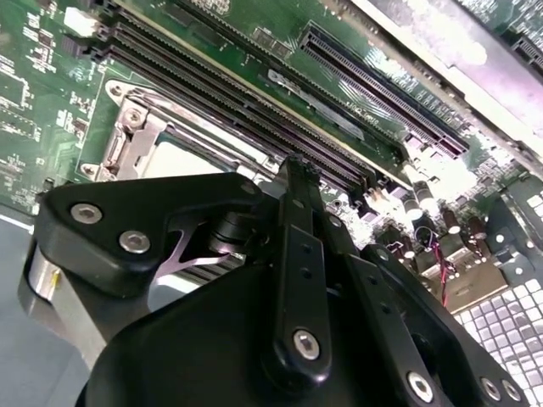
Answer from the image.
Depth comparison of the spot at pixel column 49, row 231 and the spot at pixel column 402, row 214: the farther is the spot at pixel column 402, row 214.
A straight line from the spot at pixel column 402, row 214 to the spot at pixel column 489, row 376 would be 4.7 inches long.
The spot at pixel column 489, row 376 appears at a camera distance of 3.1 inches.
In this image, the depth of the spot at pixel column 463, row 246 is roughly 7.3 inches.
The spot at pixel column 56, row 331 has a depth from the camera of 3.1 inches.
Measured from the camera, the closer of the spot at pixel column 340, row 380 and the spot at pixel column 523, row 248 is the spot at pixel column 340, row 380.
